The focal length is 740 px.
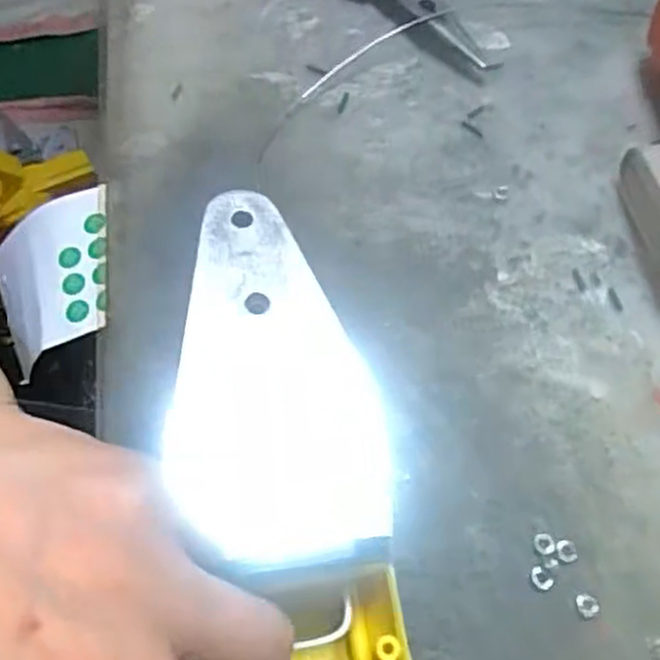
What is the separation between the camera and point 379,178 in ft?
1.08

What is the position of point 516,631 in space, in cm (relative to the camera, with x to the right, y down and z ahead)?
(6.1, 9.8, 24.9)

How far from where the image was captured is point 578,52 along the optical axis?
0.36 meters

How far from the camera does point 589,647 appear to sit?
0.25 m

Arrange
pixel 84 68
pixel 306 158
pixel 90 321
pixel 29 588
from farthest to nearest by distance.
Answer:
pixel 84 68, pixel 306 158, pixel 90 321, pixel 29 588

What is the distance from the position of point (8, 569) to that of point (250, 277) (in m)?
0.13

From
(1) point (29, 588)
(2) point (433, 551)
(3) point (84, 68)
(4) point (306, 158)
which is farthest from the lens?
(3) point (84, 68)

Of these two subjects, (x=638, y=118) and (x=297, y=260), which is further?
(x=638, y=118)

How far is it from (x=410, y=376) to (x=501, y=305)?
4.9cm

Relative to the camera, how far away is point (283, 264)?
272mm

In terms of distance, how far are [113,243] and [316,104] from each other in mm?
114

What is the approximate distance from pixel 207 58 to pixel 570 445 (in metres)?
0.24

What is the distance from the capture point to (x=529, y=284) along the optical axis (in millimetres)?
304

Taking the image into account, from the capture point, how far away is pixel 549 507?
265mm

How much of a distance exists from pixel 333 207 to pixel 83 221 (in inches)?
4.26

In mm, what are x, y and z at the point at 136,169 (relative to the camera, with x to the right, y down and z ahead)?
(-86, -71, 325)

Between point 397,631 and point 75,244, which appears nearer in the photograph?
point 397,631

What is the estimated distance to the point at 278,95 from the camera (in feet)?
1.14

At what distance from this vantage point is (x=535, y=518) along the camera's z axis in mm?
263

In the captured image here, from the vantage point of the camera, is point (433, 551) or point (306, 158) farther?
point (306, 158)

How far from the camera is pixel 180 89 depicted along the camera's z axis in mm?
343

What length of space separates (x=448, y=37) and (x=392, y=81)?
0.03 meters

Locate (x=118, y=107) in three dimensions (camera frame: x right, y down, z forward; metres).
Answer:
(-0.099, -0.104, 0.341)
